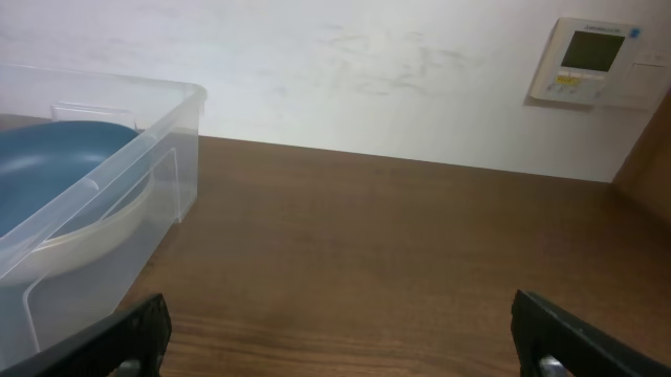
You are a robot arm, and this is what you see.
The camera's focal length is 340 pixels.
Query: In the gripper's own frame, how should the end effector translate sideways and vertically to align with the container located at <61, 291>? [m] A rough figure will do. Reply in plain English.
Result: To line the gripper up with the container located at <61, 291> in its own frame, it should move 0.16 m left and 0.07 m down.
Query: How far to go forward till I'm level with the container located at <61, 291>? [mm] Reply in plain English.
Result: Measured along the approach axis, the fingertips are short of the container located at <61, 291> by 86 mm.
